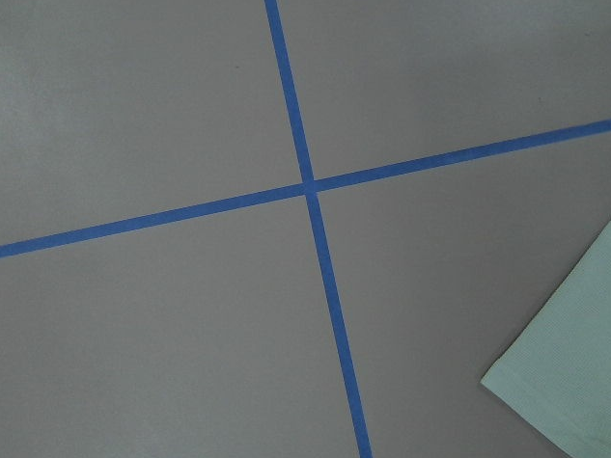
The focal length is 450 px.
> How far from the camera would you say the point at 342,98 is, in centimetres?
37.8 centimetres
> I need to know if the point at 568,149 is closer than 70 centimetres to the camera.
Yes
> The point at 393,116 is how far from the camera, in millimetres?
377 millimetres
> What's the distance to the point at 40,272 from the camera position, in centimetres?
37.4 centimetres
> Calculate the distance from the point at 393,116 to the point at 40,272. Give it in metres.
0.323 metres
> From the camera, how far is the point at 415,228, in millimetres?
372 millimetres
